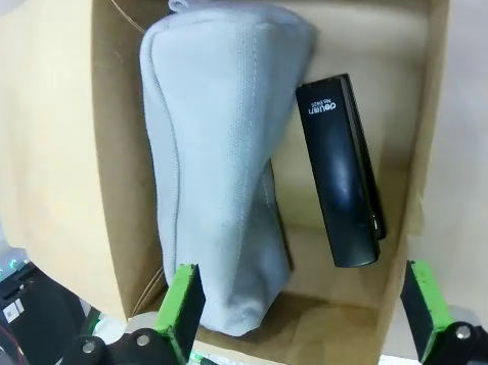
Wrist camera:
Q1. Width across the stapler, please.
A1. 3.8 cm

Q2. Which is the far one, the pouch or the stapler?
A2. the stapler

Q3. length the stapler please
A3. 12.2 cm

